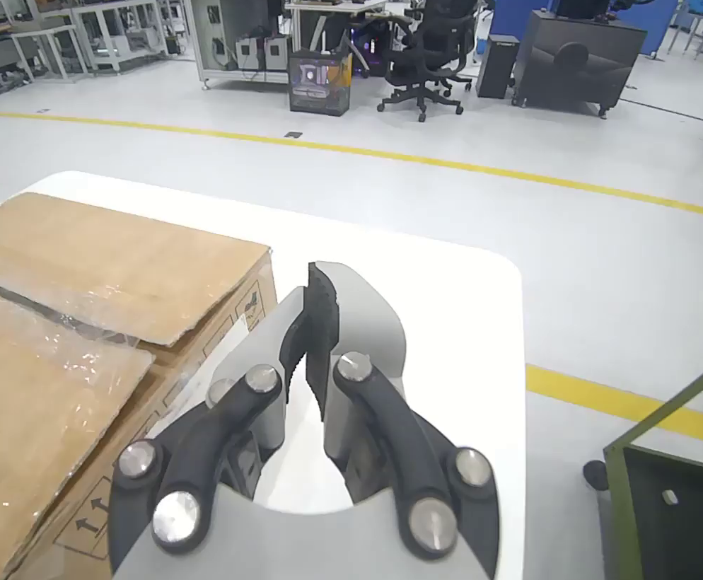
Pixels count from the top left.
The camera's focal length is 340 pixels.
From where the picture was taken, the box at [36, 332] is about 19.7 cm away.
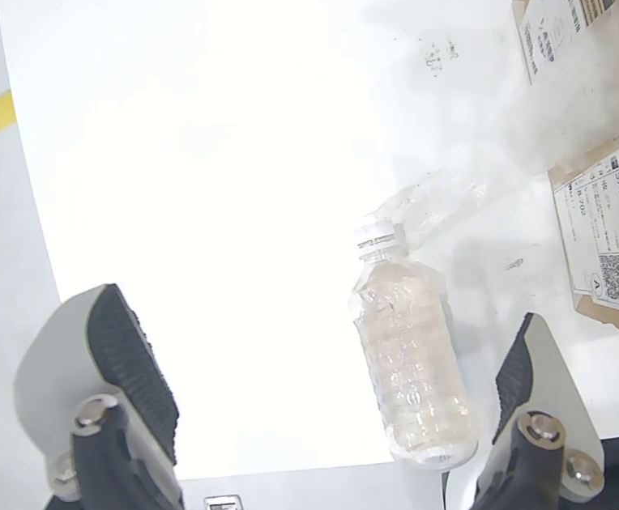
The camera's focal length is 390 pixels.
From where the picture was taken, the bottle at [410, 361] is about 27.2 cm away.
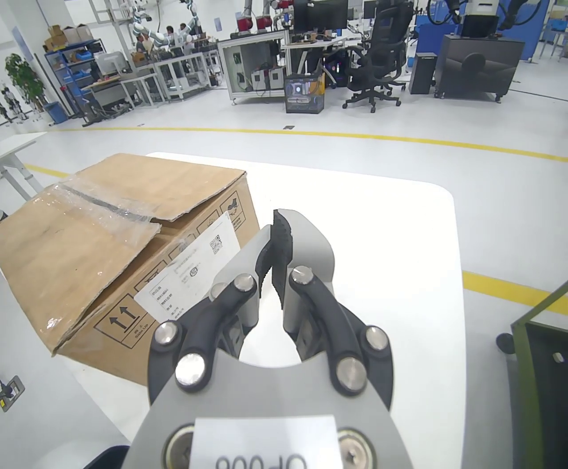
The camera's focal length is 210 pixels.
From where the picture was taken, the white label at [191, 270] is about 23.1 cm away.
